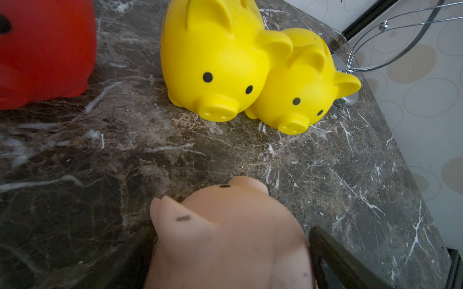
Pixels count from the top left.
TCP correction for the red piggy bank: 8.9cm to the left / 9.9cm up
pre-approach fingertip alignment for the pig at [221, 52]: 0.6cm to the left / 9.0cm up
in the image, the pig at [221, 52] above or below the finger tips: above
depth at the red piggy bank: 7.9cm
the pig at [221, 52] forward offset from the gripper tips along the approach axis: 6.6cm
